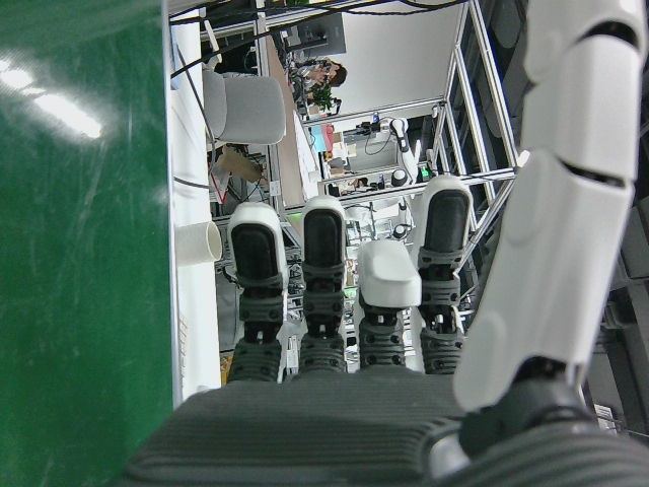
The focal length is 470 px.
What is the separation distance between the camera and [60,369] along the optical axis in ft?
0.675

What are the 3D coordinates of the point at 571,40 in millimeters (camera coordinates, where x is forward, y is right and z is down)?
(98, 51, -43)

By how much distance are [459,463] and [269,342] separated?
0.112 meters

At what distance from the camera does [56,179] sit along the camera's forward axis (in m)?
0.219

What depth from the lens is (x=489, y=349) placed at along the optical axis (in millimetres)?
98

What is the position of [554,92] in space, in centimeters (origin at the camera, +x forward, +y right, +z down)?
(9.7, 4.7, -3.2)

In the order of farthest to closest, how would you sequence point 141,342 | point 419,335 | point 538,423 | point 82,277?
point 141,342 > point 82,277 > point 419,335 > point 538,423

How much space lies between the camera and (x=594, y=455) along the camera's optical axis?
80mm

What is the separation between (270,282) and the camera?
7.66 inches

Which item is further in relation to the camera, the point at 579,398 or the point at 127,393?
the point at 127,393

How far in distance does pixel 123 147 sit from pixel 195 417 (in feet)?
0.722

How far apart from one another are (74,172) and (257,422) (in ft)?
0.601

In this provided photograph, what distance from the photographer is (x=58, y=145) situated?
0.735 ft

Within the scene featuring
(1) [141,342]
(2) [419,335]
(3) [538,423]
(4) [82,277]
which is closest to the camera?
(3) [538,423]

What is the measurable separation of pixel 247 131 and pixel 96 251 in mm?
1727

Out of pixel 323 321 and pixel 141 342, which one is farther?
pixel 141 342

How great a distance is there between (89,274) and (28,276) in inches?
1.53

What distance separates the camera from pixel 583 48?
0.314 feet

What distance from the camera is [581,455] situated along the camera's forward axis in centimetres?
8.0

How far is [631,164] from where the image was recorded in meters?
0.092

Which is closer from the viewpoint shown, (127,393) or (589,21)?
(589,21)

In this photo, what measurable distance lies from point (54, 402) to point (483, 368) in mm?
184

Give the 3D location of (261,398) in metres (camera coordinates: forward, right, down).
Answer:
(0.115, -0.016, 0.037)
